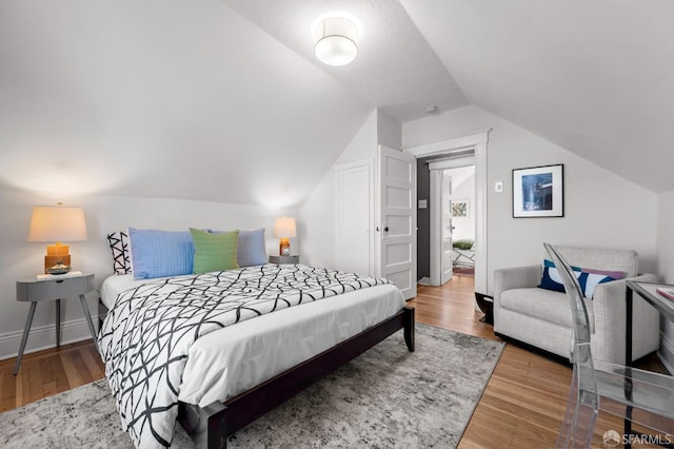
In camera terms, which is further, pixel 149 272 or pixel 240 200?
pixel 240 200

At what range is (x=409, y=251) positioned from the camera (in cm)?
400

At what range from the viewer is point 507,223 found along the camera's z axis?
3287mm

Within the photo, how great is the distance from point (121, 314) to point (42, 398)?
0.62 metres

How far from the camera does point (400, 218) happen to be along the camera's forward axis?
12.8ft

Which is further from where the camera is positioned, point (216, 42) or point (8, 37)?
point (216, 42)

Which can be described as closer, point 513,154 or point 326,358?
point 326,358

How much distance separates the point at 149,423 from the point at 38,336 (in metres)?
2.15

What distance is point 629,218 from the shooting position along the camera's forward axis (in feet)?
8.57

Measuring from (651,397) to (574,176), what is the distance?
99.5 inches

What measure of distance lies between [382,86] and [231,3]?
1.67m

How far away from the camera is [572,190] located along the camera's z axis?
9.50 ft

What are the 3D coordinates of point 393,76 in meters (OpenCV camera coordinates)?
(0.57, -1.50, 2.89)

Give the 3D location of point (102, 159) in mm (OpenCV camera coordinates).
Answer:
(-2075, -574, 2527)

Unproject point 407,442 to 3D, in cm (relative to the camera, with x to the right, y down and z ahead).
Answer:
(34, 105, 138)

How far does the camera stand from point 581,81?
1.60m

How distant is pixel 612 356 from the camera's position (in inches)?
73.2

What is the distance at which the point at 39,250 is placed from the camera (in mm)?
2441

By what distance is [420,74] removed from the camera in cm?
283

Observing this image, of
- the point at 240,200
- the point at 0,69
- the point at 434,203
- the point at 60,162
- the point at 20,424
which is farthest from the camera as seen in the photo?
the point at 434,203

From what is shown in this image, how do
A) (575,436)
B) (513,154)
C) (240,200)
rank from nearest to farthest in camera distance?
1. (575,436)
2. (513,154)
3. (240,200)

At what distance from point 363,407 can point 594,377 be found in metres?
1.11

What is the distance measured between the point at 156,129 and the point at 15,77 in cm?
86
